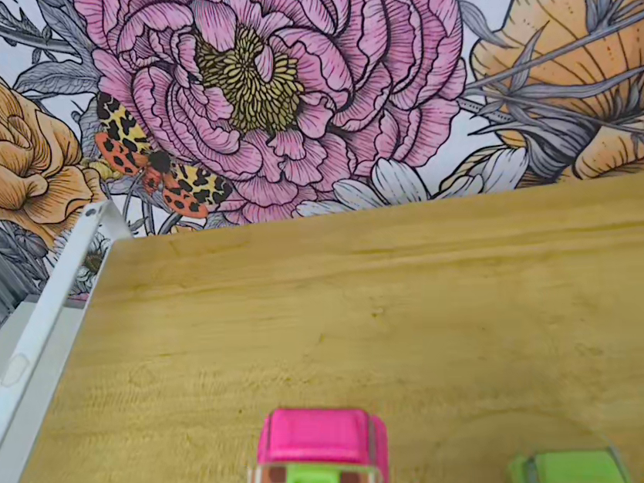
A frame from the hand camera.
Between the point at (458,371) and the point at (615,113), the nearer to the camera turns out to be the point at (458,371).
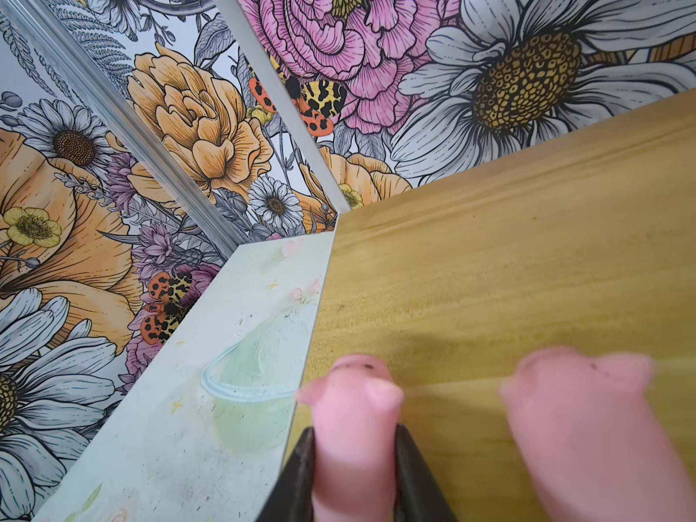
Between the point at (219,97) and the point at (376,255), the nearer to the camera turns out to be the point at (376,255).
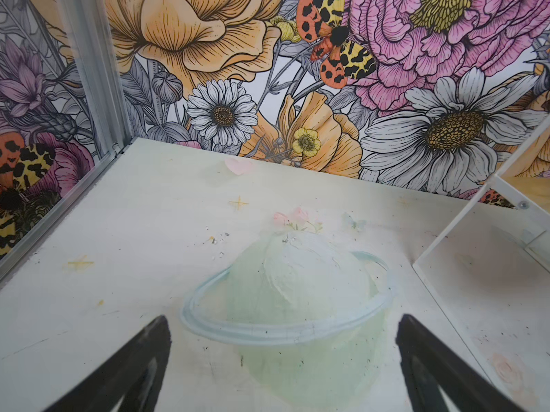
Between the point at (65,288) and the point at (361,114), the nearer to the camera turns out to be the point at (65,288).
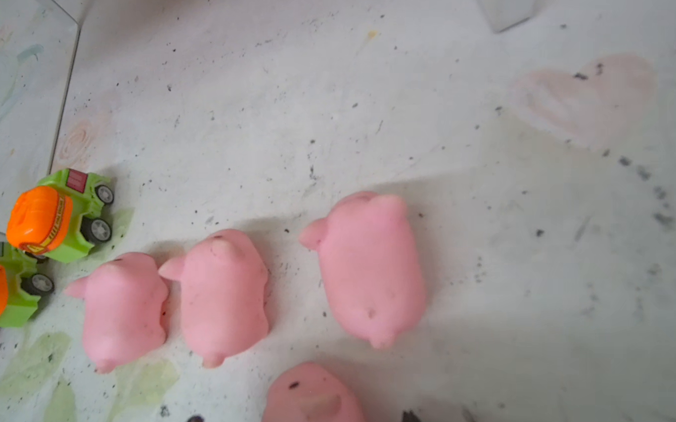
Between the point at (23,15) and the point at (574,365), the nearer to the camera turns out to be the point at (574,365).
